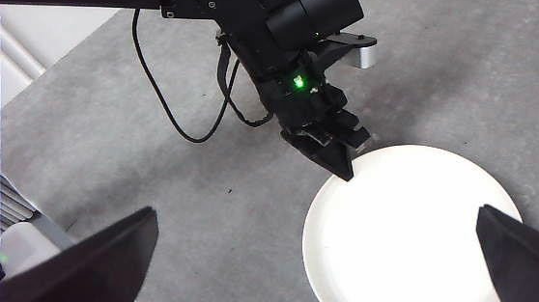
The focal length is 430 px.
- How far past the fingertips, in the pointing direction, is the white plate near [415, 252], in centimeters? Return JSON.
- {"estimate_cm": 24.5}
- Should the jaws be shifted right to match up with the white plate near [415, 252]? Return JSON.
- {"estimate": true}
